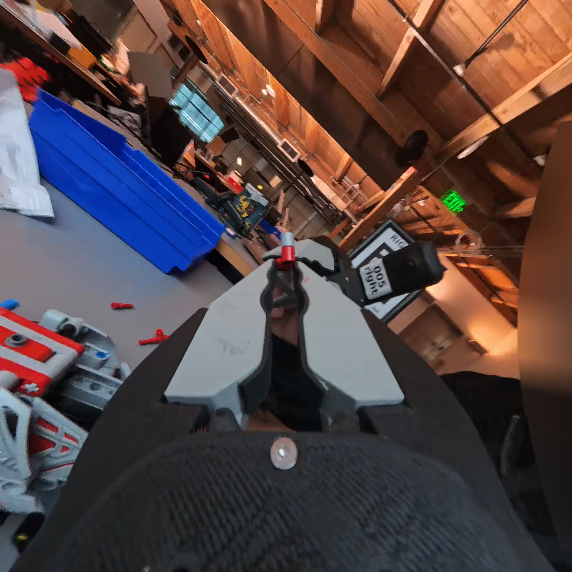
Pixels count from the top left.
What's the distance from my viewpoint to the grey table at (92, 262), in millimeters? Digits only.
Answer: 304
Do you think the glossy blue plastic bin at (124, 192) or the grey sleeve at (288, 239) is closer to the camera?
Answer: grey sleeve
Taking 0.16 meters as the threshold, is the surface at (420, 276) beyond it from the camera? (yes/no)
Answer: yes
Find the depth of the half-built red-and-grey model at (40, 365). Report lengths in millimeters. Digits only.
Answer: 94
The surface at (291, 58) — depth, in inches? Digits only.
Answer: 148.8
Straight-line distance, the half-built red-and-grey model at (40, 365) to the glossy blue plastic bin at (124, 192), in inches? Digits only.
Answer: 14.3
